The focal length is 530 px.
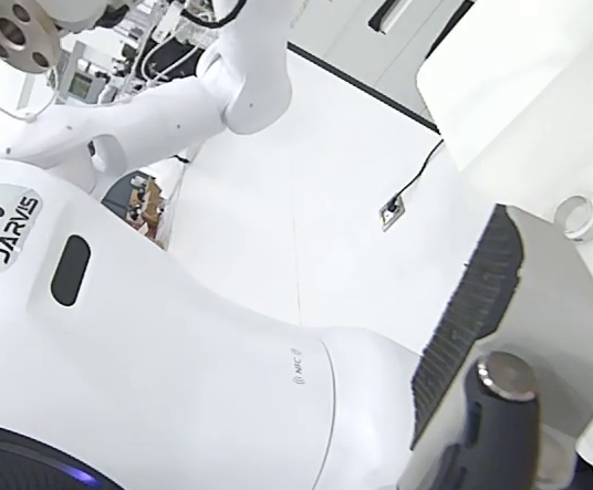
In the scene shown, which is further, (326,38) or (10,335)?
(326,38)

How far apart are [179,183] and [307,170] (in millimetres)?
2136

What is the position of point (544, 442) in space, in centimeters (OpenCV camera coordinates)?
(3.6, 2.9, 8.2)

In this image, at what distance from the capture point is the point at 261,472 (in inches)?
17.76

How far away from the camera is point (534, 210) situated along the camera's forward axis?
58.4 centimetres

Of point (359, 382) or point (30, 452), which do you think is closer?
point (30, 452)

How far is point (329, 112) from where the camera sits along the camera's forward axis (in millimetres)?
3051

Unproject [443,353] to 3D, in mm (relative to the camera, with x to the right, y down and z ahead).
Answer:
(24, 19, 94)

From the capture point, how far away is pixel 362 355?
540 millimetres

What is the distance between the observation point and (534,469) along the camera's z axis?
0.236 ft

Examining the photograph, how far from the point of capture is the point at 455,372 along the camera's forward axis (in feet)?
0.290

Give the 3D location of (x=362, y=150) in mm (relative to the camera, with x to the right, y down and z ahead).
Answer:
(271, -427, 2478)

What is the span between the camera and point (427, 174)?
1914mm

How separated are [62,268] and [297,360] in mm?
229

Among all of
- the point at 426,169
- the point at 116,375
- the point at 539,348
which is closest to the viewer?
the point at 539,348

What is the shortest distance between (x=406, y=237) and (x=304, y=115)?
1680 millimetres

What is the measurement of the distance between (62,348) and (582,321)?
0.345 m

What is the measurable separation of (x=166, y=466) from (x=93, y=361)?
10.6cm

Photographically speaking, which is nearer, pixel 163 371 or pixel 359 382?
pixel 163 371

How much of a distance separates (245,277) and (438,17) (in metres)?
2.237

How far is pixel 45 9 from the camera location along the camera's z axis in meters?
0.266

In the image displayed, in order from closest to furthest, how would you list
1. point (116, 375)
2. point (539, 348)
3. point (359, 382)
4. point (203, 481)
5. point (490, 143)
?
point (539, 348), point (116, 375), point (203, 481), point (359, 382), point (490, 143)

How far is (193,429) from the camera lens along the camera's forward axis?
41.9cm
